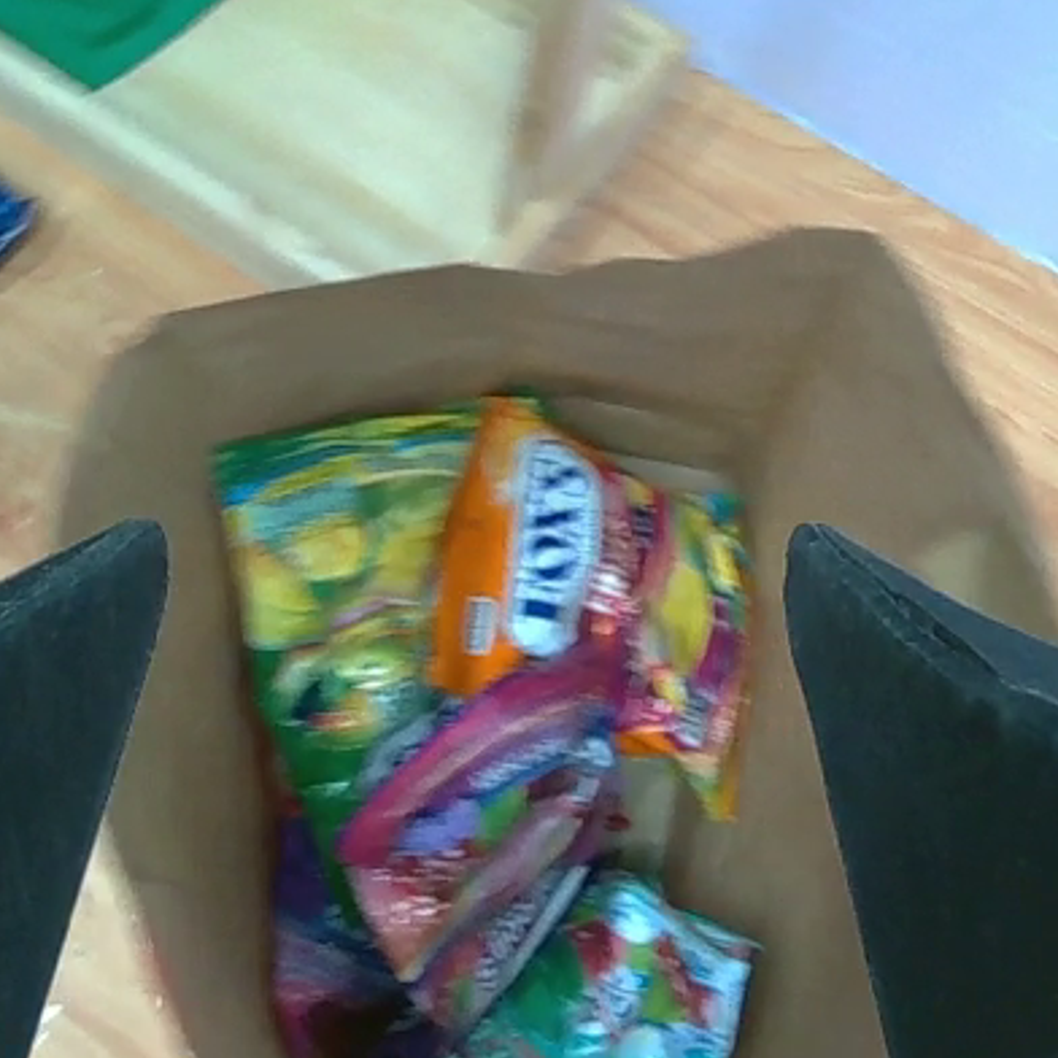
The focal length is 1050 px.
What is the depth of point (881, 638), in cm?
11.2
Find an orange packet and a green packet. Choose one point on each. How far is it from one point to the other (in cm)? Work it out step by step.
Orange packet: pixel (538, 565), depth ≈ 40.7 cm
Green packet: pixel (635, 983), depth ≈ 36.8 cm
Gap across the image ≈ 14.6 cm
Depth gap = 40.7 - 36.8 = 3.9 cm
Straight-line distance = √(gap across the image² + depth gap²) = √(14.6² + 3.9²) = 15.1 cm
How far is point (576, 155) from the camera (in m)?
0.537
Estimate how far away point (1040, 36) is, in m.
0.495
